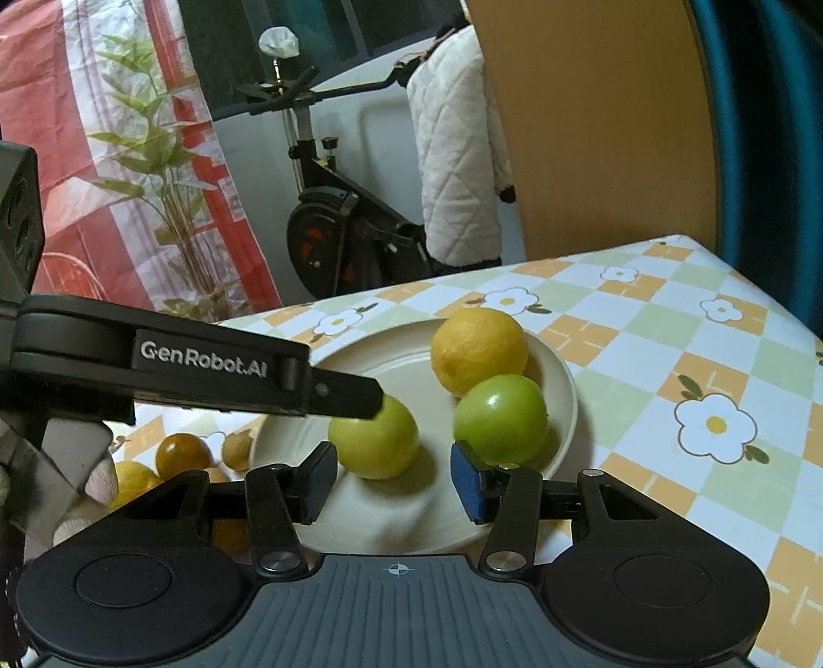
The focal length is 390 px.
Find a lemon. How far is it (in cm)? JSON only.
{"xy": [478, 350], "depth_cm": 20.2}
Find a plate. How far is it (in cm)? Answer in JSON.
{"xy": [401, 523], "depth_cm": 17.8}
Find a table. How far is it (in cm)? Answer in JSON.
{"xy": [668, 359], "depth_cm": 21.4}
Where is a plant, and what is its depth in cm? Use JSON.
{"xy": [154, 170], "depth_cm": 80.6}
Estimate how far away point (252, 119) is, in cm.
127.3
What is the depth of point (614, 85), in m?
0.327
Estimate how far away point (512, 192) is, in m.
0.697
